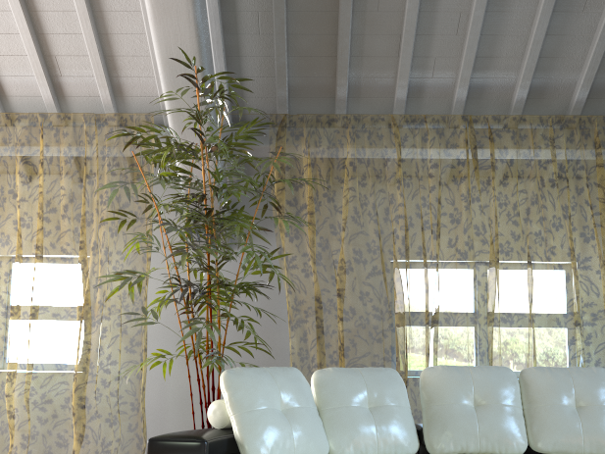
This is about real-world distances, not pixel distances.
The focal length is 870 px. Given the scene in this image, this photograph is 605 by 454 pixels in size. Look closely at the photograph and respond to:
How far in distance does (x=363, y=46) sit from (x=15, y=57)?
7.99ft

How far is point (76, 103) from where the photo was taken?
644 centimetres

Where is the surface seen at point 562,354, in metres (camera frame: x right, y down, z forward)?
(3.32, 1.63, 11.22)

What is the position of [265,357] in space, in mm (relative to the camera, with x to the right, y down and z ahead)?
(-297, 1036, 6913)

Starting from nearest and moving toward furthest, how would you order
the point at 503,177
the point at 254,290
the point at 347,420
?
the point at 347,420 → the point at 254,290 → the point at 503,177

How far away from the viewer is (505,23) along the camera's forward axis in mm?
5754

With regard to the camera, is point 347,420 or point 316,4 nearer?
point 347,420

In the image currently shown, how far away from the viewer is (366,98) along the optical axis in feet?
20.9

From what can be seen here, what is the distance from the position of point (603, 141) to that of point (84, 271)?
40.1 ft

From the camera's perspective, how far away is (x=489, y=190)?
11.2m

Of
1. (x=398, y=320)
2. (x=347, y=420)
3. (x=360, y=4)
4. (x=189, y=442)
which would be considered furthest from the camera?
(x=398, y=320)

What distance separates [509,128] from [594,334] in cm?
295

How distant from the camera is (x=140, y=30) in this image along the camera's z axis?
5839mm

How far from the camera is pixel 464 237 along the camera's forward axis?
11.8 m

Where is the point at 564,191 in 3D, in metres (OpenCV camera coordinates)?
(3.53, -0.48, 11.80)

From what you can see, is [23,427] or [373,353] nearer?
[373,353]

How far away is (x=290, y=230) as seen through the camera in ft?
41.8

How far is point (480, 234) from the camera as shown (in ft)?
38.6

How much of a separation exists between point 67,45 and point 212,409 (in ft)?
10.6

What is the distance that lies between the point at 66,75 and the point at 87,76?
0.15 m

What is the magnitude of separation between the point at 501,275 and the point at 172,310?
605 centimetres

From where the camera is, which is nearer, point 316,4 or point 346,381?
point 346,381

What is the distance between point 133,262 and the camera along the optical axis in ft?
44.2
